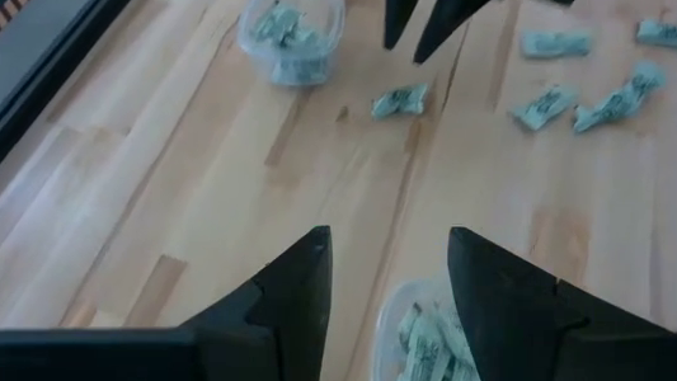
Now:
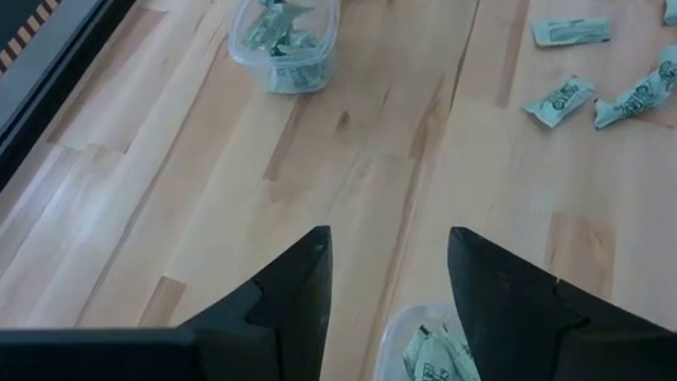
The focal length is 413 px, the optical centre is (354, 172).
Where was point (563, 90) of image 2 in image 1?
[547, 97]
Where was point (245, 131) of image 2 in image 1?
[247, 120]
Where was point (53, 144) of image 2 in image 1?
[53, 123]
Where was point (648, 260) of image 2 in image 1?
[618, 252]
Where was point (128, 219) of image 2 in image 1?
[129, 199]
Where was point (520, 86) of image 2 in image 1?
[507, 91]
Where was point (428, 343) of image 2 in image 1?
[421, 319]
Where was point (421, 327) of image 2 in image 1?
[414, 304]
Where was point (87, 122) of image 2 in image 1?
[87, 104]
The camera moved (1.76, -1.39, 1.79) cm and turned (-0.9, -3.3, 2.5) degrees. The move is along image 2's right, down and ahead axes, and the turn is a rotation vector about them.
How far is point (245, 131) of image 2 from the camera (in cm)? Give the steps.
In image 1: (247, 120)
Lens distortion: small
Without the rotation = (247, 120) rotated by (0.9, 3.3, -2.5) degrees = (270, 118)
Parallax in x = 270 - 245 = 25 px
Pixels from centre = 270 - 354 = -84 px
Depth = (focal length * move right - pixels from centre * move ahead) / parallax = (413 * 1.76 - (-84) * 1.79) / 25 = (726.88 - (-150.36)) / 25 = 877.24 / 25 = 35.1 cm
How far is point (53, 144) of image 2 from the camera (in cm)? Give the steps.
In image 1: (53, 123)
Lens distortion: small
Without the rotation = (53, 123) rotated by (0.9, 3.3, -2.5) degrees = (86, 131)
Parallax in x = 86 - 53 = 33 px
Pixels from centre = 86 - 354 = -268 px
Depth = (focal length * move right - pixels from centre * move ahead) / parallax = (413 * 1.76 - (-268) * 1.79) / 33 = (726.88 - (-479.72)) / 33 = 1206.6 / 33 = 36.6 cm
